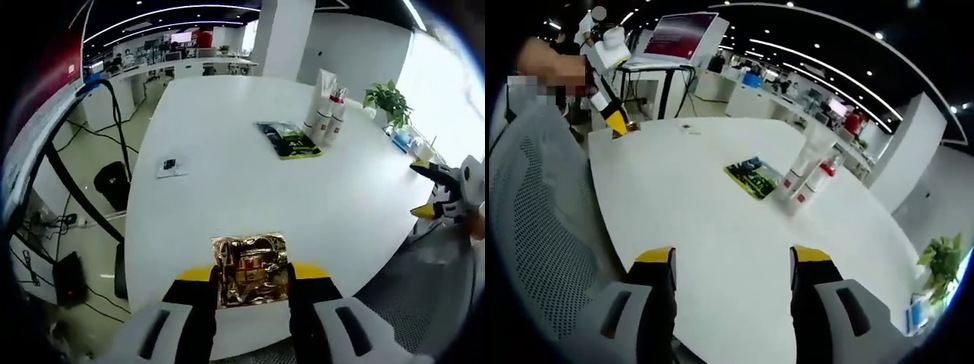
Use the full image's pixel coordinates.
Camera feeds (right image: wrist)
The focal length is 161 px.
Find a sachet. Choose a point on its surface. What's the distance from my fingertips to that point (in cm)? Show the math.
Where the fingertips would meet: pixel (746, 245), depth ≈ 12.8 cm
Sachet: pixel (753, 177), depth ≈ 40.2 cm
Ahead = object depth - fingertip depth = 40.2 - 12.8 = 27.4 cm
Right of the fingertips ≈ 3.9 cm
Down from the fingertips ≈ -6.2 cm
Total distance = √(ahead² + right² + down²) = √(27.4² + 3.9² + (-6.2)²) = 28.4 cm
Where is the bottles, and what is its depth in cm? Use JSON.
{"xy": [802, 178], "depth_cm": 30.7}
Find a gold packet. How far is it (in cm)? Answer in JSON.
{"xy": [630, 128], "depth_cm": 24.3}
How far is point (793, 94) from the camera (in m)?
4.66
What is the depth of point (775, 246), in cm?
26.9
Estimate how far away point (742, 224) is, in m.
0.28
